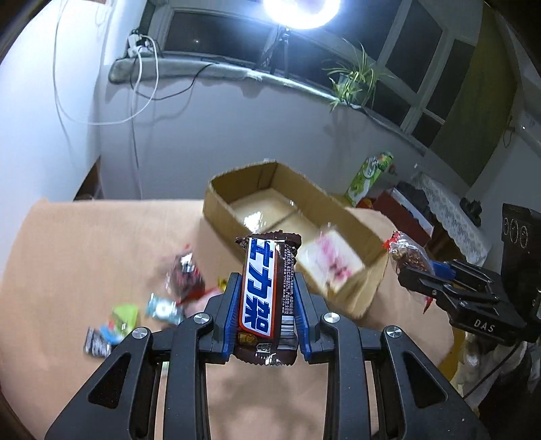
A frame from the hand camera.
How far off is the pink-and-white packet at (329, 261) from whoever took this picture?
25.9 cm
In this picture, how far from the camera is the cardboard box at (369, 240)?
31.7 cm
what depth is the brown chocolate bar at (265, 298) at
9.4 cm
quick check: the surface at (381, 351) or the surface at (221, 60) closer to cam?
The surface at (381, 351)
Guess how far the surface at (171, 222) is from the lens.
27.9 cm
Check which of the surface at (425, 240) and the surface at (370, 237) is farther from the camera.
The surface at (425, 240)
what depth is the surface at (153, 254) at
23.5 cm
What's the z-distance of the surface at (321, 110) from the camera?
65.5 cm
